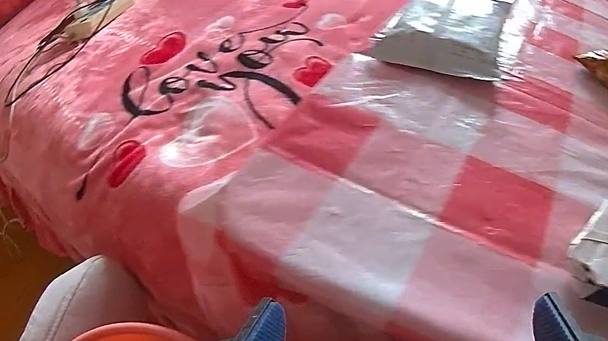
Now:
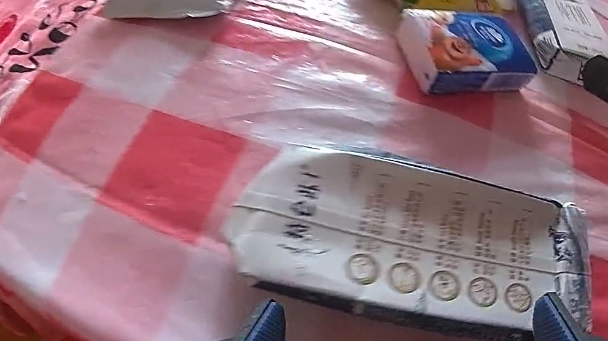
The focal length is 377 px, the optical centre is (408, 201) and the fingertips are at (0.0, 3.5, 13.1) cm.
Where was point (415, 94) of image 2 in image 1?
out of view
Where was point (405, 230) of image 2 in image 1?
out of view
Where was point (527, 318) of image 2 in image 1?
out of view
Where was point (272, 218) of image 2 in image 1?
out of view
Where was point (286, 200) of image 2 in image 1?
out of view
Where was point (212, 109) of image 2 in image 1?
[519, 163]
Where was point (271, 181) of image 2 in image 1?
[605, 223]
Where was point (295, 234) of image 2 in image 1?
out of view
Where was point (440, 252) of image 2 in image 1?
out of view
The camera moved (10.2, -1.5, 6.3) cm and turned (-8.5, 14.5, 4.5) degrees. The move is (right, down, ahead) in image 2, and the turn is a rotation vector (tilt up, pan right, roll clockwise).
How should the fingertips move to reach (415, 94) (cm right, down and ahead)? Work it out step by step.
Same point in image 1: out of view, so can't triangulate
Depth ≈ 20.1 cm
Right of the camera ≈ 0.4 cm
Down from the camera ≈ -5.9 cm
From the fingertips = (right, down, depth) − fingertips = (0.4, -5.9, 20.1) − (0.0, 3.5, 13.1) = (0.4, -9.4, 7.0) cm
Between the fingers? no
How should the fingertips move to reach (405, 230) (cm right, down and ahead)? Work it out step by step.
Same point in image 1: out of view, so can't triangulate
Depth ≈ 13.3 cm
Right of the camera = (x − centre x) × depth / focal length = (405 − 408) × 13.3 / 377 = -0.1 cm
Down from the camera = (y − centre y) × depth / focal length = (230 − 201) × 13.3 / 377 = 1.0 cm
From the fingertips = (right, down, depth) − fingertips = (-0.1, 1.0, 13.3) − (0.0, 3.5, 13.1) = (-0.1, -2.5, 0.2) cm
Between the fingers? no
